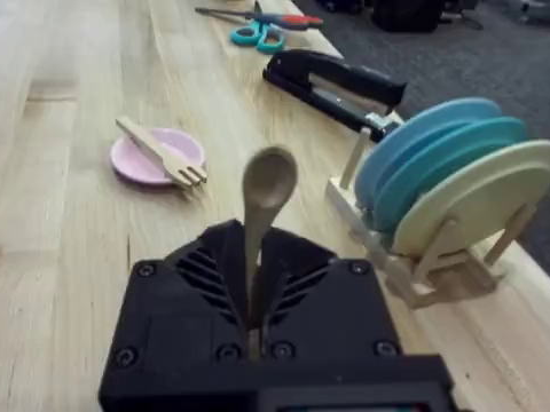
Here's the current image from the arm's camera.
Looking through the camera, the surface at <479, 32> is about 384.3 centimeters away.
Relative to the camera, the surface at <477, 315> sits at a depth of 29.9 centimeters.
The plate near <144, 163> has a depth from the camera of 35.1 centimeters.
